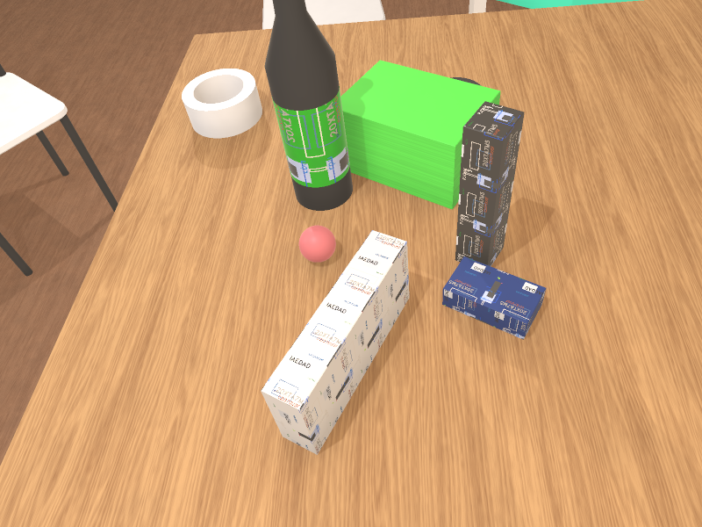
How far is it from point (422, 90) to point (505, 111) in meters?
0.21

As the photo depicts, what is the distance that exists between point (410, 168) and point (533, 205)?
15.7 centimetres

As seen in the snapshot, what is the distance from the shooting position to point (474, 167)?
52.4 centimetres

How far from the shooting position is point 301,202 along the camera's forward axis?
719mm

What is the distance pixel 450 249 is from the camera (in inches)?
25.58

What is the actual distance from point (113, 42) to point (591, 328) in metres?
3.18

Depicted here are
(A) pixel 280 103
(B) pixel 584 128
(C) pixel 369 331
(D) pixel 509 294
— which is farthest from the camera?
(B) pixel 584 128

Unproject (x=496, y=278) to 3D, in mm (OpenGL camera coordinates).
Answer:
(150, -16, -579)

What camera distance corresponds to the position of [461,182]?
54.8cm

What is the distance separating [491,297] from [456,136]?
18.8 centimetres

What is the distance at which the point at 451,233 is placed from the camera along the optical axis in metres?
0.67

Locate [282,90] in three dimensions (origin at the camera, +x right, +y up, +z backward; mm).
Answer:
(-72, 181, -586)

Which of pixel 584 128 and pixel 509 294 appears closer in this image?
pixel 509 294

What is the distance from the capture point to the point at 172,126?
0.87 m

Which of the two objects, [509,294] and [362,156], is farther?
[362,156]

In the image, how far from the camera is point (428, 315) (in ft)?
1.95

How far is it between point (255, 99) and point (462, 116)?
33.7cm

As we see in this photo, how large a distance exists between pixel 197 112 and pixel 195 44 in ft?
0.97

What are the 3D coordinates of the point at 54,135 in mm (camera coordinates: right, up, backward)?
(-1333, 575, -2524)

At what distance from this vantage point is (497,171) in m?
0.51

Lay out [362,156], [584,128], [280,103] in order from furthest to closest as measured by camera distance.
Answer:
[584,128], [362,156], [280,103]

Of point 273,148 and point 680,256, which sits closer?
point 680,256

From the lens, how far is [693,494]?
1.494 feet
